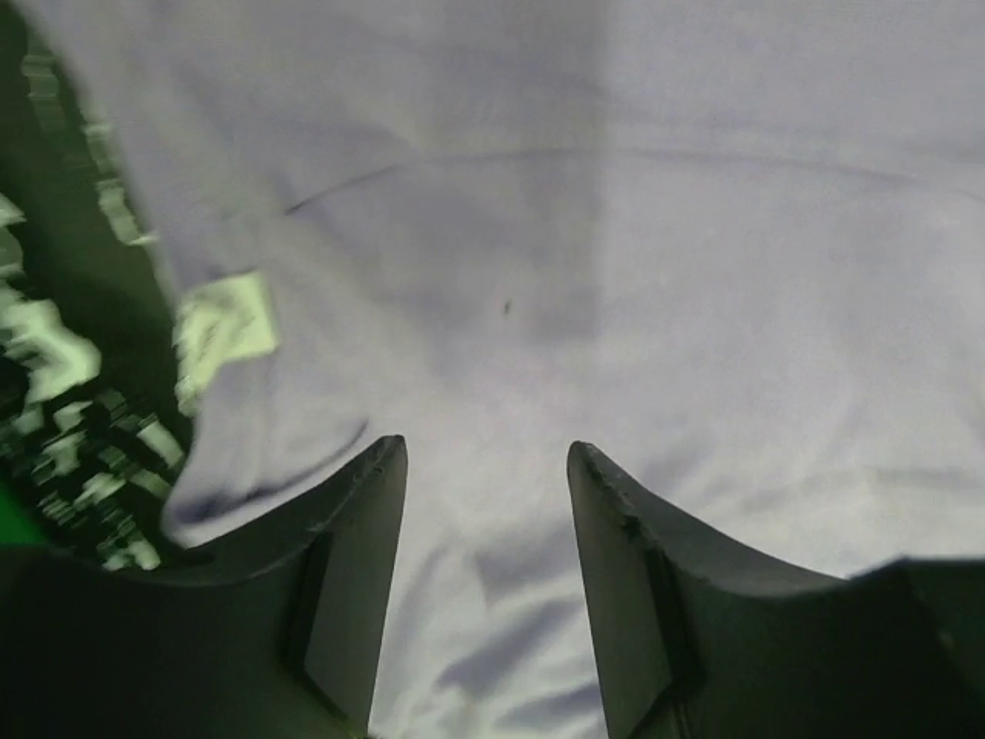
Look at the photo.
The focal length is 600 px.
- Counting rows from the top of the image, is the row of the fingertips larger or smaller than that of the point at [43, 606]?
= Smaller.
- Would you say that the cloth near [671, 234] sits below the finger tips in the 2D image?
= No.
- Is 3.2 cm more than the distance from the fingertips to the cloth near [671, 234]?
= No.
